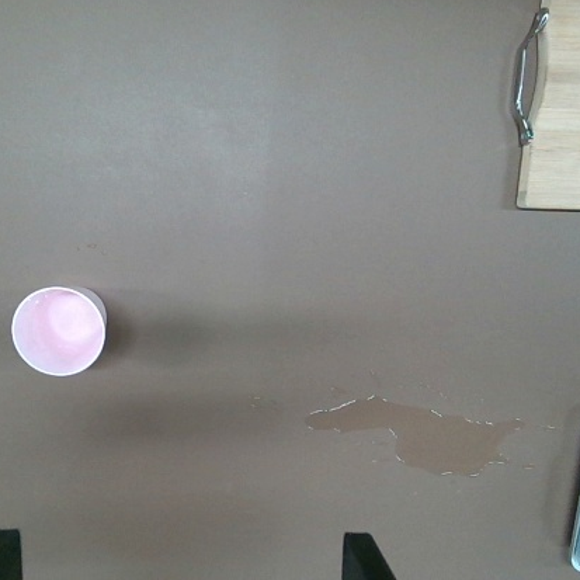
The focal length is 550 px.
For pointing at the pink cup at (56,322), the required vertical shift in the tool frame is up.
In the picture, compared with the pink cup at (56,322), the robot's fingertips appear lower.
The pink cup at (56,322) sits 15.8 in from the gripper's fingertips.
